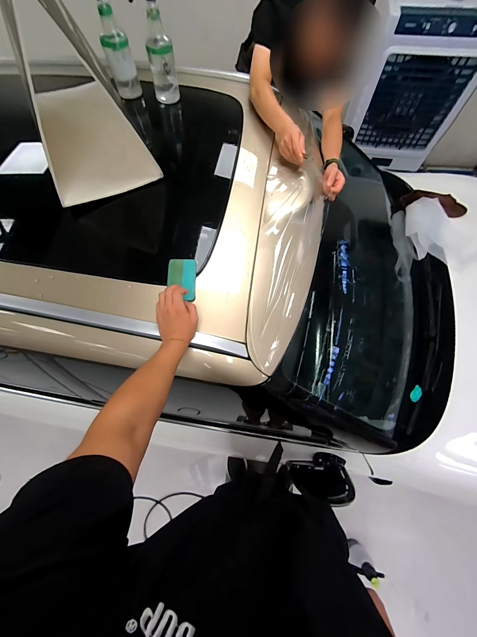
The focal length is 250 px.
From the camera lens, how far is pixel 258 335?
674mm

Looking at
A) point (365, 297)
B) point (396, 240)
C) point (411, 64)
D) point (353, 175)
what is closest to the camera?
point (396, 240)

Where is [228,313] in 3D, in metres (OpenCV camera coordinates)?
(-0.028, -0.013, 0.666)

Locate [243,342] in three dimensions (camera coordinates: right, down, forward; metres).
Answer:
(0.013, 0.064, 0.658)

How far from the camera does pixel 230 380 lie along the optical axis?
2.335 ft

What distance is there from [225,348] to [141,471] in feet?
5.077

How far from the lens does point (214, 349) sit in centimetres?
65.1

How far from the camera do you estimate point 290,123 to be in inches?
31.03

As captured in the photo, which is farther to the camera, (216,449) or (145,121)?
(216,449)

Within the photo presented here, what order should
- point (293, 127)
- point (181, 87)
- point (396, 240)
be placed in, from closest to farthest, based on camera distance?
point (293, 127), point (181, 87), point (396, 240)

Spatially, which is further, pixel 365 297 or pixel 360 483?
pixel 365 297

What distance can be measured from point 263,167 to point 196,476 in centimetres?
197.5

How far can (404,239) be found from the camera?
130.2 centimetres

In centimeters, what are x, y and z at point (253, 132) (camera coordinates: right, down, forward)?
(5.4, -68.1, 91.2)

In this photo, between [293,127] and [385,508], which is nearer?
[293,127]

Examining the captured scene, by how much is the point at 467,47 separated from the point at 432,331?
203.2 centimetres

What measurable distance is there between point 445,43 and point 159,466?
3.492 m

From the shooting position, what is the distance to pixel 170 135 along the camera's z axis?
3.394 feet

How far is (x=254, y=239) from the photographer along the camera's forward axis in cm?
74.4

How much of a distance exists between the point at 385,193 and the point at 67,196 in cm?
166.9

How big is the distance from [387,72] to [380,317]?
1936mm

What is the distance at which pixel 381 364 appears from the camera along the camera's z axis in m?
1.928

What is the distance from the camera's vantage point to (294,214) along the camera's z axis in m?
0.772
